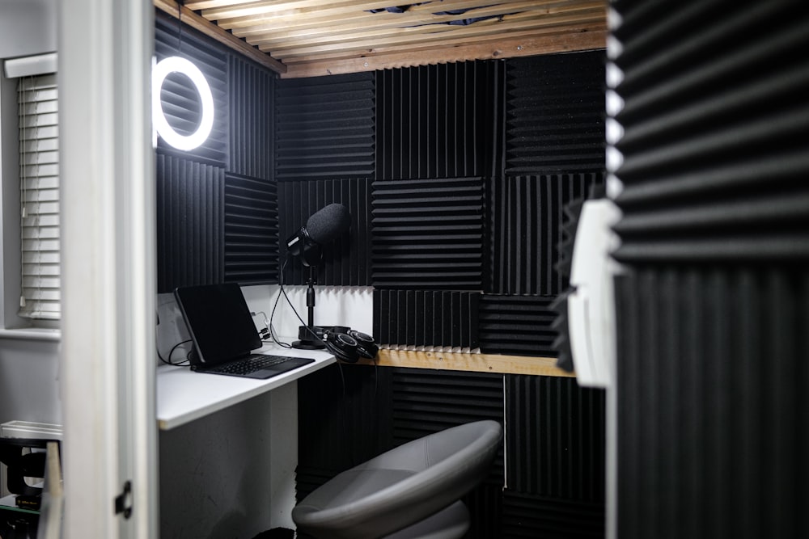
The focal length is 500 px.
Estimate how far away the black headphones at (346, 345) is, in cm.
246.7
